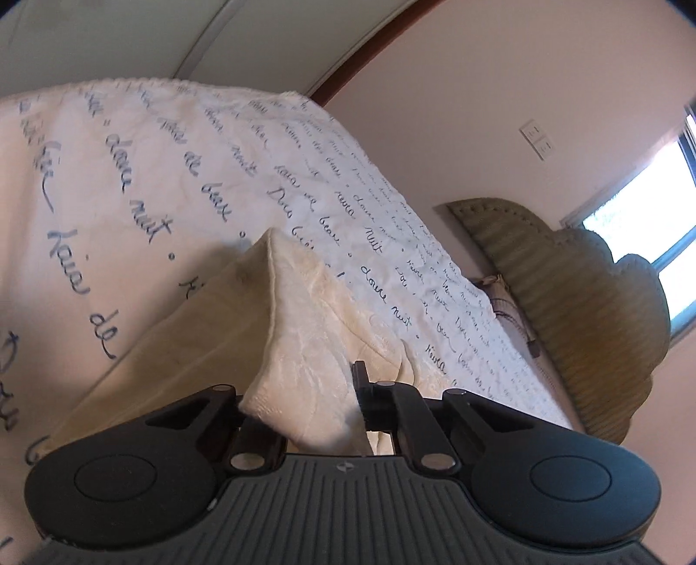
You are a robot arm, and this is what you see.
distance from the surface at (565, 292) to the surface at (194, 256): 154.2 cm.
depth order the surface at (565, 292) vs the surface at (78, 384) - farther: The surface at (565, 292).
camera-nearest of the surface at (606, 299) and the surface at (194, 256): The surface at (194, 256).
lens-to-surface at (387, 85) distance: 120.0 cm.
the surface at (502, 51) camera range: 96.5 cm.
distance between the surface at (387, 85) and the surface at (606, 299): 141.6 cm.
